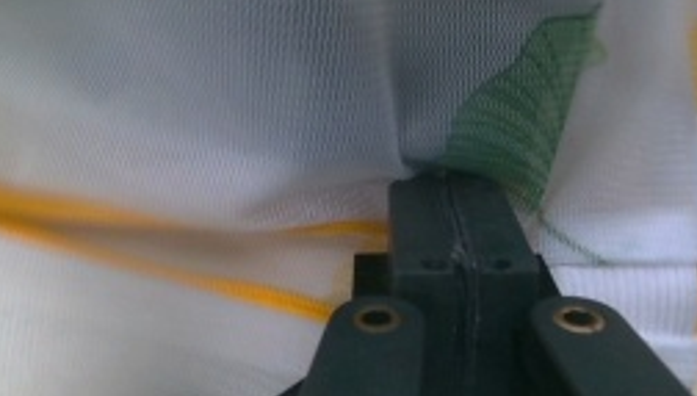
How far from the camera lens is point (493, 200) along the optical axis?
0.09 metres

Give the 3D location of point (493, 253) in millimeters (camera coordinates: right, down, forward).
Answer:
(20, 7, 80)

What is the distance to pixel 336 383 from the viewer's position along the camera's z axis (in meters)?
0.06

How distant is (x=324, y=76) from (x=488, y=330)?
57 millimetres

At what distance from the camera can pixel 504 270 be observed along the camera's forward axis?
0.250 ft

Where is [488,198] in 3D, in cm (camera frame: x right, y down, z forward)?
(2.2, 0.0, 9.4)

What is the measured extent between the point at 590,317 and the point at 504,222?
0.02m

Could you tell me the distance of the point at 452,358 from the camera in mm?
78

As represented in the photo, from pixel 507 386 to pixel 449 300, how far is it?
0.046ft

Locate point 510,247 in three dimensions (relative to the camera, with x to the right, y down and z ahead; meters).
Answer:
(0.022, 0.007, 0.081)

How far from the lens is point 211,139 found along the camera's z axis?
10.0cm

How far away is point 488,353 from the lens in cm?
7.8

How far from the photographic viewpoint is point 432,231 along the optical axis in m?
0.09

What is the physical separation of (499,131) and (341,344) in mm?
47

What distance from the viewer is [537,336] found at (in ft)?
0.22

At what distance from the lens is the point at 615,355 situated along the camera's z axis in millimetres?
62
